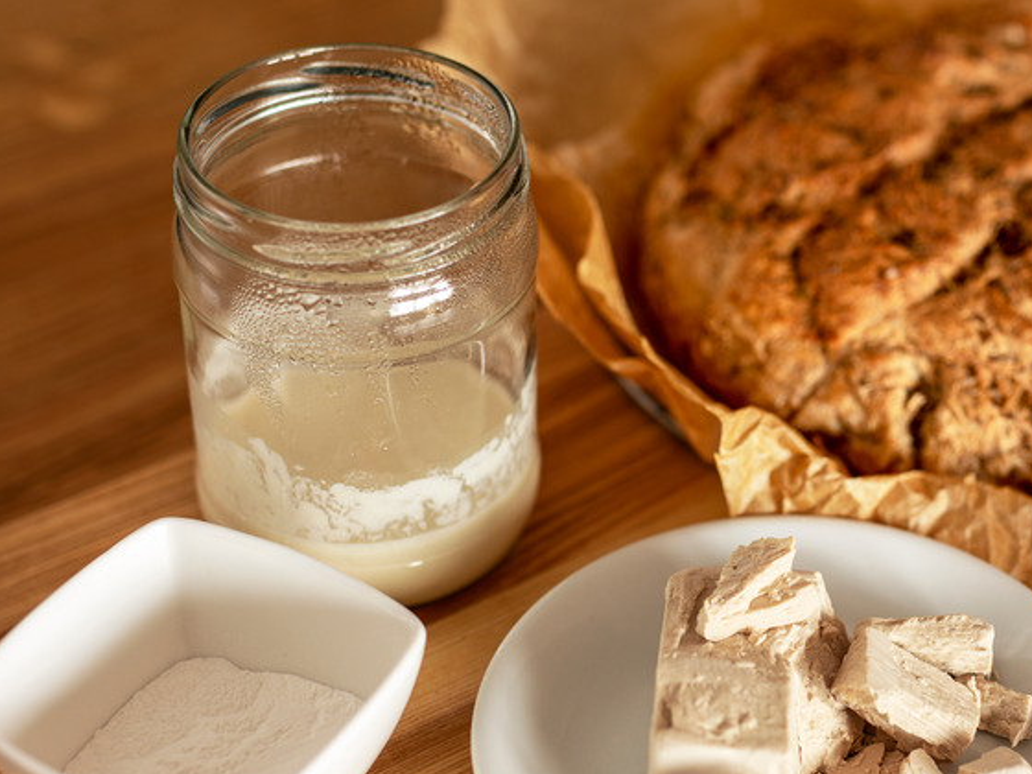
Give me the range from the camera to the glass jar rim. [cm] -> I'd say 48.2 cm.
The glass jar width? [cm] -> I'd estimate 7.6 cm.
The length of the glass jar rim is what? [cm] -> Best guess, 7.1 cm.
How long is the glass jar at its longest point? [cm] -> It's 12.2 cm long.
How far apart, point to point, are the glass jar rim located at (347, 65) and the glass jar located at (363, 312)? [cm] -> I get 6.5 cm.
